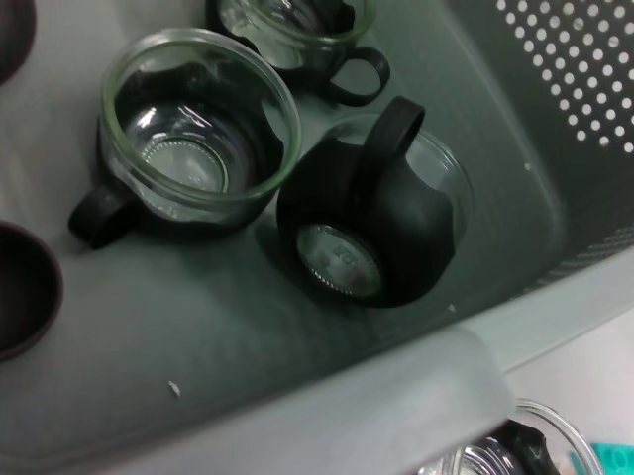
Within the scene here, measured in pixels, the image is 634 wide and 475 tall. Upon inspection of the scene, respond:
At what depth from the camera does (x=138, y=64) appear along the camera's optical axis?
264 millimetres

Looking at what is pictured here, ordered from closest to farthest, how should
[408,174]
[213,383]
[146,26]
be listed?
[408,174]
[213,383]
[146,26]

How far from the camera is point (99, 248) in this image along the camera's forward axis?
0.871ft

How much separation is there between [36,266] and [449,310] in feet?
0.641

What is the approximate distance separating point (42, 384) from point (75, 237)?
65mm

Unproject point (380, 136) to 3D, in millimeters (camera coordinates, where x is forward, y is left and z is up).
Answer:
(221, -26, 39)

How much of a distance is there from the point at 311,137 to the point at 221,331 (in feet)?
0.391

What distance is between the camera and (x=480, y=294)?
1.038 feet

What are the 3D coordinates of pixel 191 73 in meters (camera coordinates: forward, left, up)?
(0.282, 0.055, 0.078)

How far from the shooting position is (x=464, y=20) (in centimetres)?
37.3

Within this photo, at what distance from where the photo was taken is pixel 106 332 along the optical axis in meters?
0.260

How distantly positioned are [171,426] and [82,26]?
20.3cm

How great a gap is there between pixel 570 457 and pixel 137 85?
0.262 meters

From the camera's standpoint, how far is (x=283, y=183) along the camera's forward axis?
0.871ft

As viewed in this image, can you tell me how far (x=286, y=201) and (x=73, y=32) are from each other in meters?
0.145

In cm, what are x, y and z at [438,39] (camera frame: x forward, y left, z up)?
(36.6, -7.7, 12.2)

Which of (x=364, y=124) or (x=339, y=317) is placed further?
(x=339, y=317)

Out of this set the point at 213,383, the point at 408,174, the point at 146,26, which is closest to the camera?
the point at 408,174

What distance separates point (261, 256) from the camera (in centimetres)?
29.9

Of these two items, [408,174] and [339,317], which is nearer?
[408,174]

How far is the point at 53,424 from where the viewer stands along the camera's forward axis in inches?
9.45

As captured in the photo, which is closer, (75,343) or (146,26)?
(75,343)

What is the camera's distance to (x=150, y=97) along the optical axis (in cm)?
28.2
